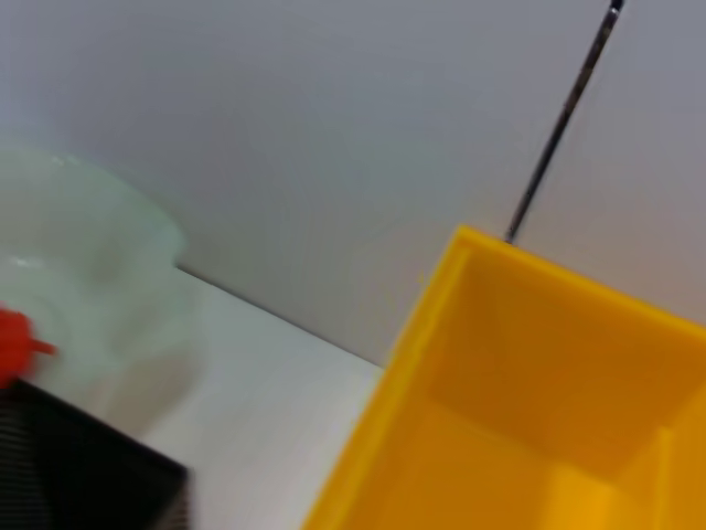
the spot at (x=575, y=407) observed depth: 0.347 m.
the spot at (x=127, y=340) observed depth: 0.368 m.
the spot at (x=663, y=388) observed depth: 0.319 m.
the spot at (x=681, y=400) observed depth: 0.318 m.
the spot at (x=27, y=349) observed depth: 0.330 m.
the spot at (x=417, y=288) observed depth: 0.357 m.
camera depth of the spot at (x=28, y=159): 0.391 m.
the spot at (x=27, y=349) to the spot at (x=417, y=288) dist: 0.198 m.
